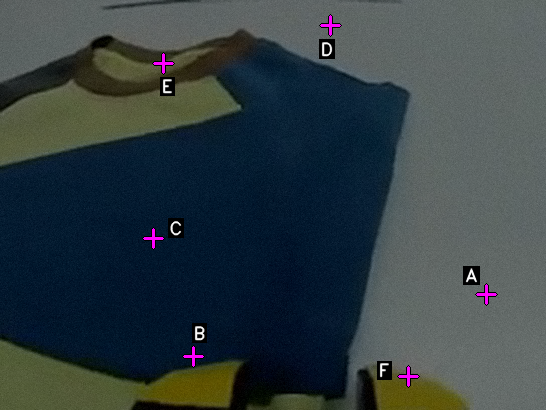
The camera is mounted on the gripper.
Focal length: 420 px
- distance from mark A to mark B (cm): 10
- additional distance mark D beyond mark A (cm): 13
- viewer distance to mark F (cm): 10
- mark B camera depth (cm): 13
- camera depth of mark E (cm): 25
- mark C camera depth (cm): 16
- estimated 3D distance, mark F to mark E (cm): 23
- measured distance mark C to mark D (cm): 19
